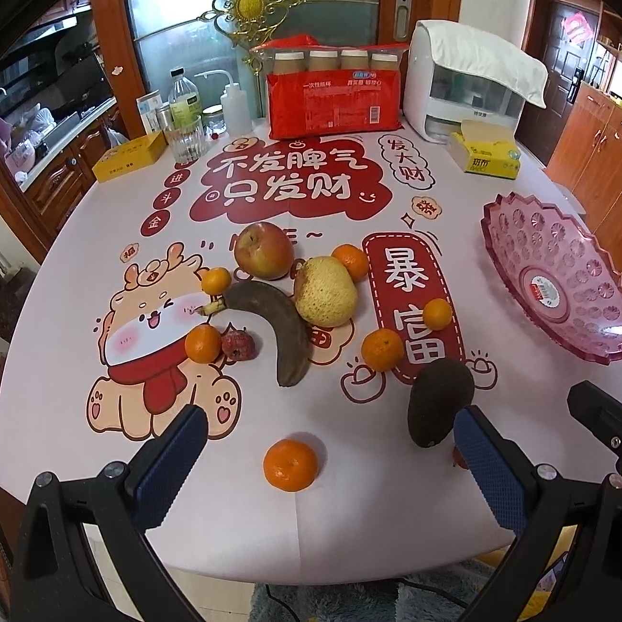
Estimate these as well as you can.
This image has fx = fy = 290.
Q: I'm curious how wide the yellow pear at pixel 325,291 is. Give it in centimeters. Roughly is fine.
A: about 6 centimeters
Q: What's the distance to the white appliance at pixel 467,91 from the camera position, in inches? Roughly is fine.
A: about 16 inches
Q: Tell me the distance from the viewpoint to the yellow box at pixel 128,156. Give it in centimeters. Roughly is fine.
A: about 48 centimeters
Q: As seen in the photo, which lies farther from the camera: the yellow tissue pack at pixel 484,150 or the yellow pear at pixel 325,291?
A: the yellow tissue pack
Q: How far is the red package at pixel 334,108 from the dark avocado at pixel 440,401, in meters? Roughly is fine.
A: about 0.56 meters
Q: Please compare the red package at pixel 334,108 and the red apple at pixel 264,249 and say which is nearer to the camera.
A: the red apple
